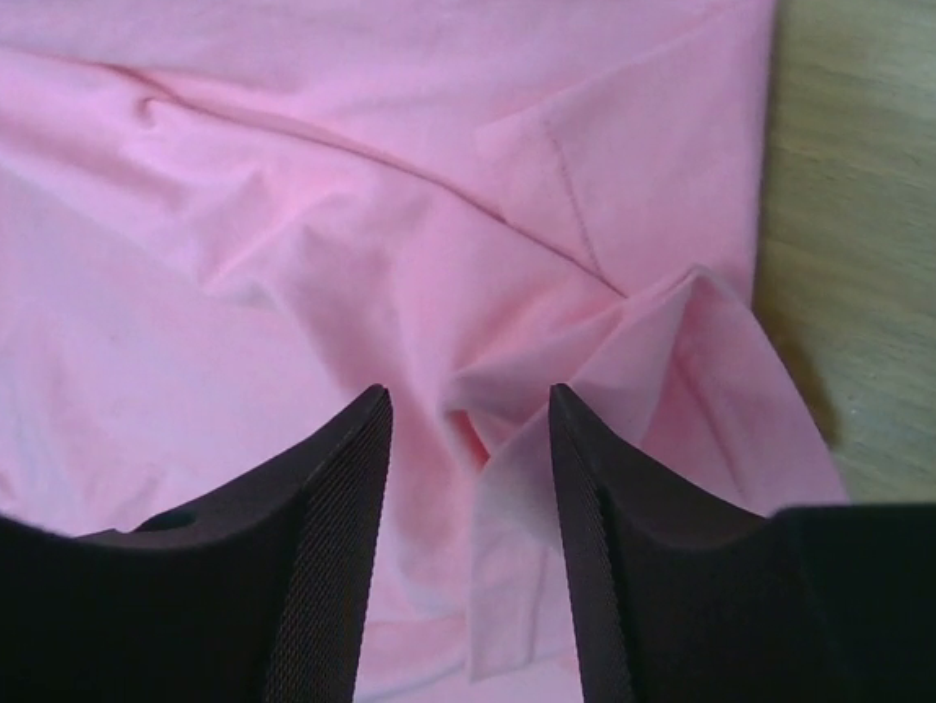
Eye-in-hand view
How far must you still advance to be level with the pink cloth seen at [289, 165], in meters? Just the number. 0.095
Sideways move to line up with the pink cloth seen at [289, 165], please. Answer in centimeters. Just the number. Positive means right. -6.1
